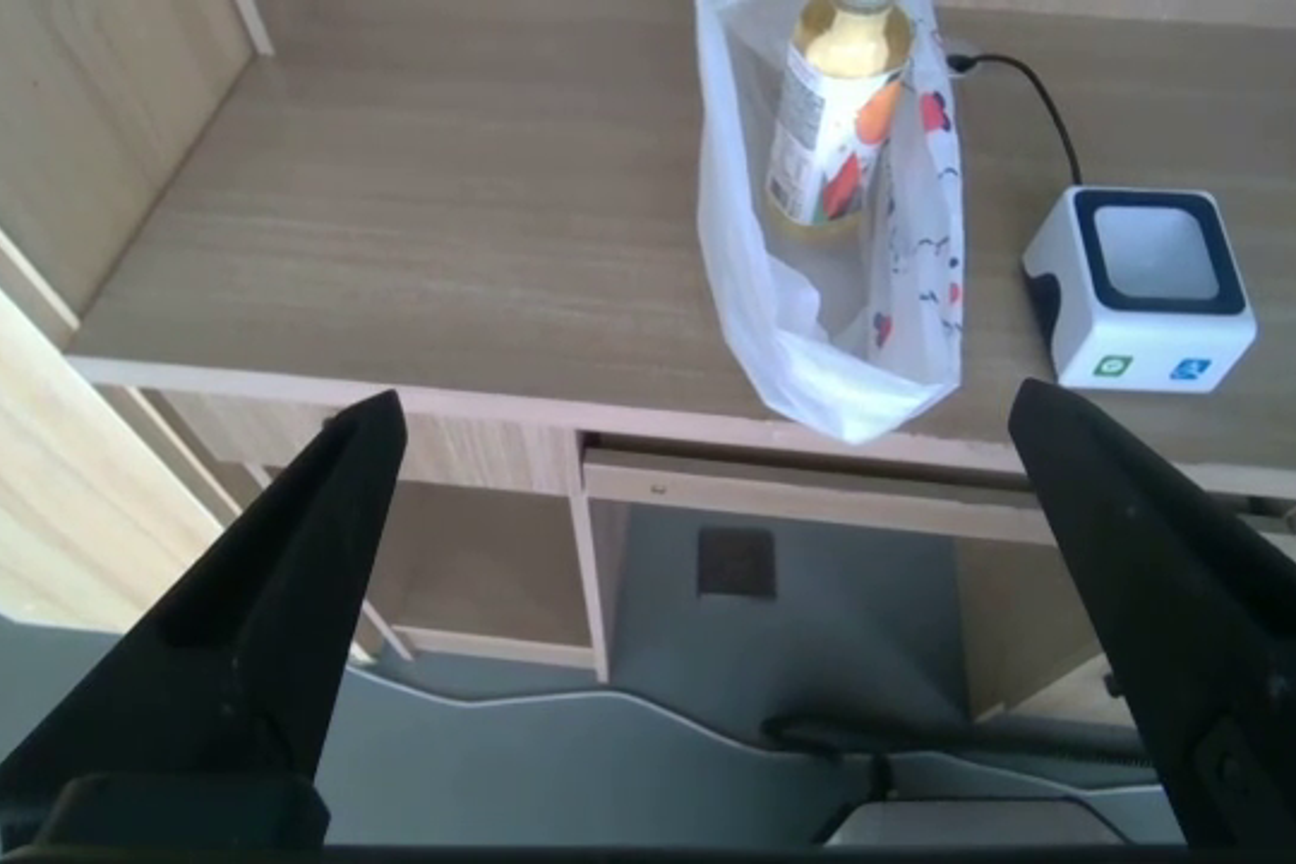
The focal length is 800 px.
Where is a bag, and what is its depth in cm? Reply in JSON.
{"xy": [836, 310], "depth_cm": 50.5}
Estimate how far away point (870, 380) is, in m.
0.390
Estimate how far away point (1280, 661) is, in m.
0.075
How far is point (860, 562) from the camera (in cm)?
119.3
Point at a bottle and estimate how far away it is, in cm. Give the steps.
Position in the image: (848, 51)
Edges: (781, 104), (886, 130)
Apparent size = √((886 - 781)² + (130 - 104)²) = 108 px
True size ≈ 6.5 cm
Distance from the camera = focal length × true size / apparent size = 800 × 6.5 / 108 = 48.1 cm
